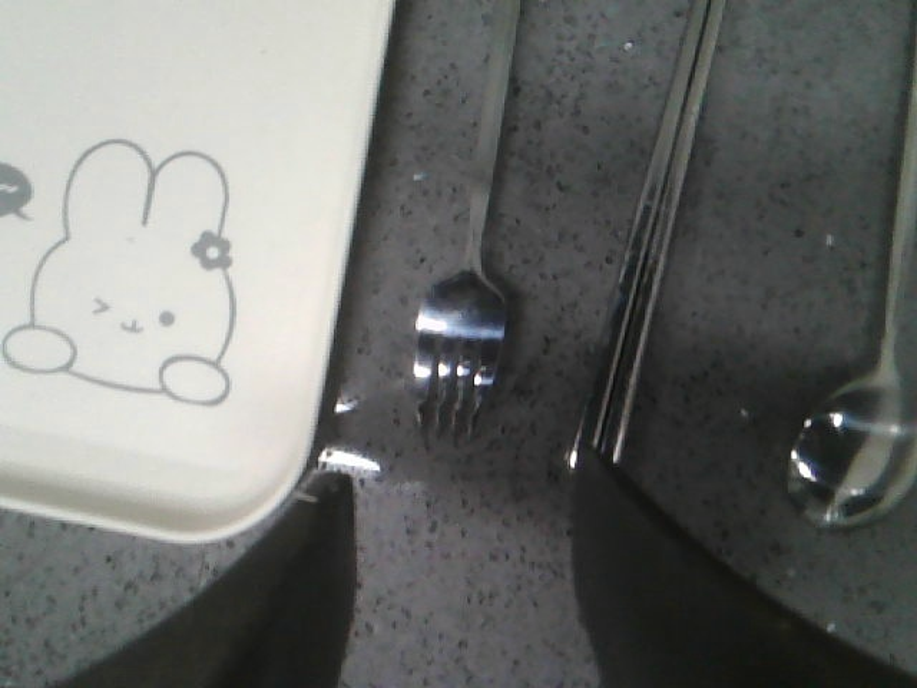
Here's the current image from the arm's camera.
If a plate must go to the right of both the shiny metal handle @ <495, 92> and the spoon @ <854, 452> in the image, which one must it go beside, the spoon @ <854, 452> or the shiny metal handle @ <495, 92>? The spoon
If a robot told to pick up whichever of the spoon @ <854, 452> or the fork @ <460, 326> is on the left grabbed the wrong one, which did it grab? The spoon
